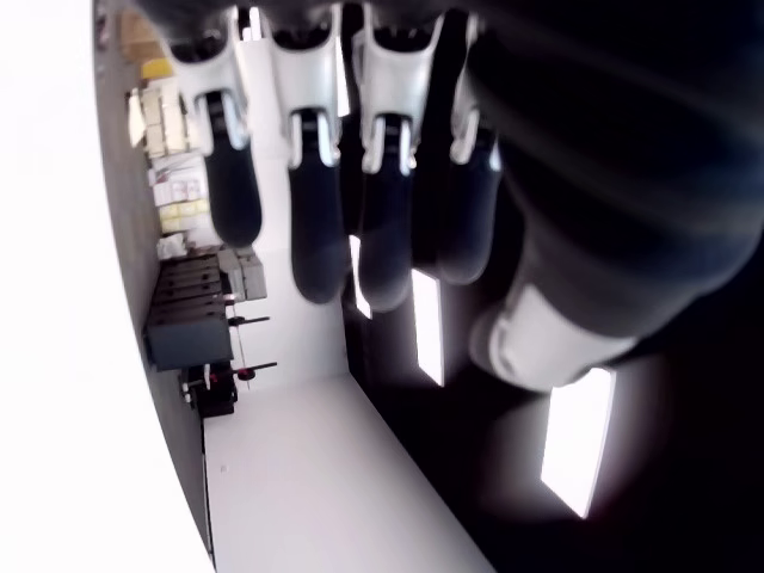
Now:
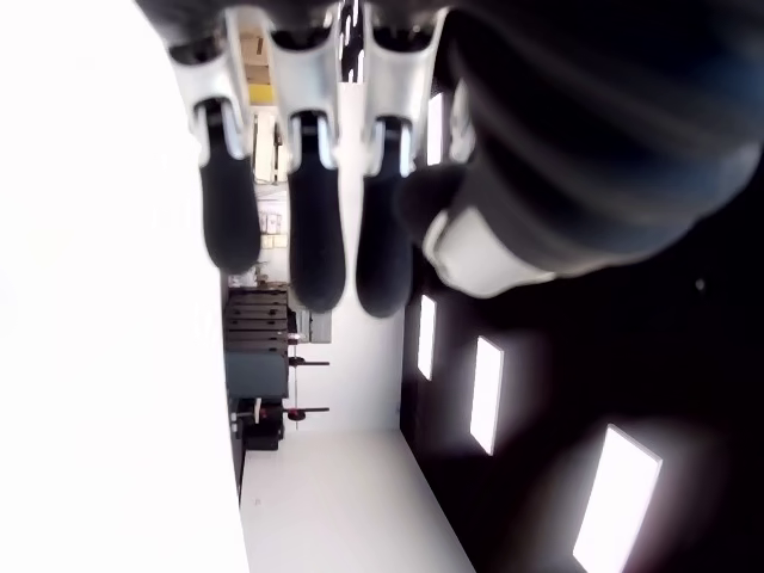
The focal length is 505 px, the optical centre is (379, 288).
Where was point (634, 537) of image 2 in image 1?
[601, 454]
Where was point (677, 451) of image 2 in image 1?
[631, 368]
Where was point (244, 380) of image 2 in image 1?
[186, 350]
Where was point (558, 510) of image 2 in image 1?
[519, 433]
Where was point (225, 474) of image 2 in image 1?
[158, 456]
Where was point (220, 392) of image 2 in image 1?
[137, 374]
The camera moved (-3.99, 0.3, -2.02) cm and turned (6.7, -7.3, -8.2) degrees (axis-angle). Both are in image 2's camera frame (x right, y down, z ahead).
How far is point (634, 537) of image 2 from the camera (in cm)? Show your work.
Match in image 1: (601, 454)
Lens distortion: too large to triangulate
Depth ≈ 212.6 cm
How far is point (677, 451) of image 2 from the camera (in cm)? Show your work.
Match in image 1: (631, 368)
Lens distortion: too large to triangulate
Depth ≈ 234.6 cm
